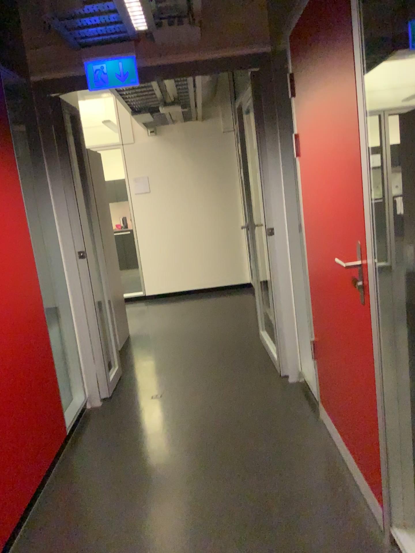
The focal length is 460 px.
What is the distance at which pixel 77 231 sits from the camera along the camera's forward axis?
3209mm

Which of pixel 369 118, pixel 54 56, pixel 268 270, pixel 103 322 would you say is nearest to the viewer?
pixel 369 118

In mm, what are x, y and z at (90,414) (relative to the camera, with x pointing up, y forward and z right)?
(-966, 3078, -774)

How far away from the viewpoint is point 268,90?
9.56 feet

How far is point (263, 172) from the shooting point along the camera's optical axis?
3.11 meters

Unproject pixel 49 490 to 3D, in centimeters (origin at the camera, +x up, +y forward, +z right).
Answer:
(-110, 230, -78)

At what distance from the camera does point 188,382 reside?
11.2 ft

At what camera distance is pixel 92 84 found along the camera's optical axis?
2.90 m

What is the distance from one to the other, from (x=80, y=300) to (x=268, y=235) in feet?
4.51

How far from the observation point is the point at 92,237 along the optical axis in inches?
144

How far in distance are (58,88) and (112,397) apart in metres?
2.14

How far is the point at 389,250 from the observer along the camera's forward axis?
57.8 inches

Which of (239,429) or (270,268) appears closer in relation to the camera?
(239,429)

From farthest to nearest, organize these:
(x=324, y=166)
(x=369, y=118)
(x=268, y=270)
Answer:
(x=268, y=270) > (x=324, y=166) > (x=369, y=118)

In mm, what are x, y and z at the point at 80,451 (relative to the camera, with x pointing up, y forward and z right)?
(-1033, 2625, -722)

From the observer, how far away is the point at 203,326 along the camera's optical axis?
4.84 m

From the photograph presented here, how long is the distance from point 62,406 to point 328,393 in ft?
5.51

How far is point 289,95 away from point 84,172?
66.0 inches

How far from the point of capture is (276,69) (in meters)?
2.64

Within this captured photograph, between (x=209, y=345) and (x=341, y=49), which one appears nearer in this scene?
(x=341, y=49)

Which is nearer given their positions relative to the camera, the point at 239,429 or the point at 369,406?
the point at 369,406

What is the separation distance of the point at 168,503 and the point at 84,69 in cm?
249

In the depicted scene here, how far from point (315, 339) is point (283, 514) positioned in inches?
33.1
